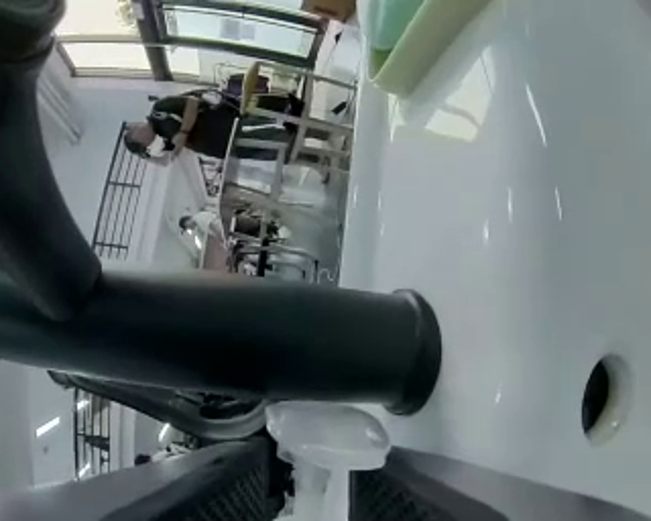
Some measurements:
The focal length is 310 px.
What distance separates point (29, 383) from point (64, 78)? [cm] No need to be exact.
That's roughly 590cm.
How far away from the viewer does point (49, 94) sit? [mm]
That's 3948mm.
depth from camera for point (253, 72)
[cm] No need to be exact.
Roughly 132cm from the viewpoint.
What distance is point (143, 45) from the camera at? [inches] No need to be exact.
155in from the camera.
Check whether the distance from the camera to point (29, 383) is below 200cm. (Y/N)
N.
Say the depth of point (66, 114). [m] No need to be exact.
Somewhere near 4.59m.
